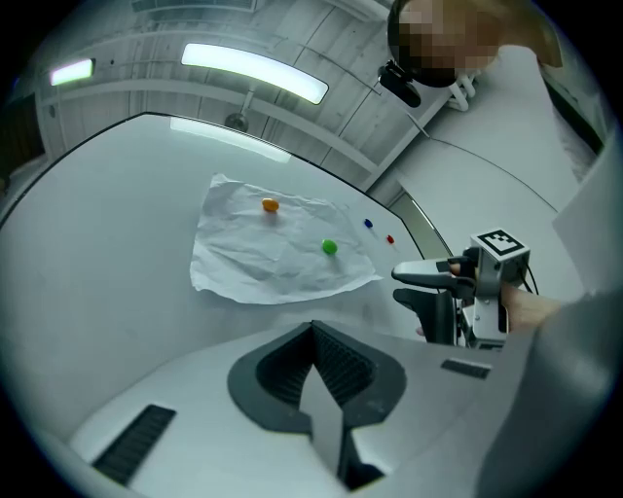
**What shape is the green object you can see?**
The green object is small and rounded.

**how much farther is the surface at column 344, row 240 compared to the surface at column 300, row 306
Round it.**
0.13 meters

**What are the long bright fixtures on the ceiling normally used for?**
Lighting the room

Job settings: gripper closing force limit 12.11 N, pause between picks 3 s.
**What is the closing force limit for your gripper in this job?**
12.11 N

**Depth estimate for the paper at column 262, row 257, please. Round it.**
0.18 meters

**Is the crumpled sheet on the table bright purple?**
No, it's white

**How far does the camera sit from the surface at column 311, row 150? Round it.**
1.45 meters

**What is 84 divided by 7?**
12

